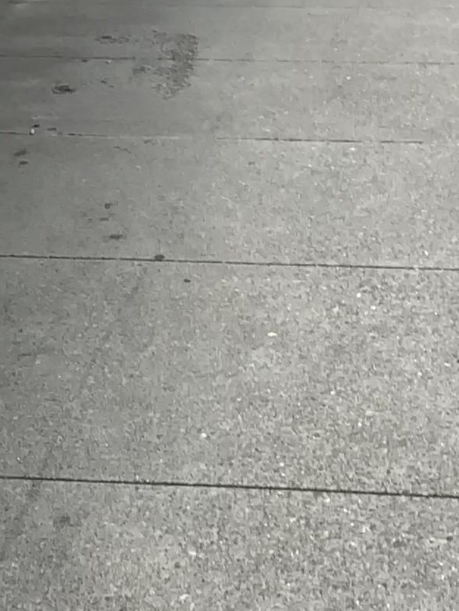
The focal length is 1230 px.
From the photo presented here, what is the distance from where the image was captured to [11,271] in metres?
3.55

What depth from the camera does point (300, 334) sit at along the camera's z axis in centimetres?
311

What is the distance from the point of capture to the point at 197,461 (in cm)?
261

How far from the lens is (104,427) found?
2758 mm

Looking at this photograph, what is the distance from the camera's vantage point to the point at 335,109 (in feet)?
15.6

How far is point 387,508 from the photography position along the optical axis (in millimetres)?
2429

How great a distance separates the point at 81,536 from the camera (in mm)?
2397

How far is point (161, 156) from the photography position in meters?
4.36
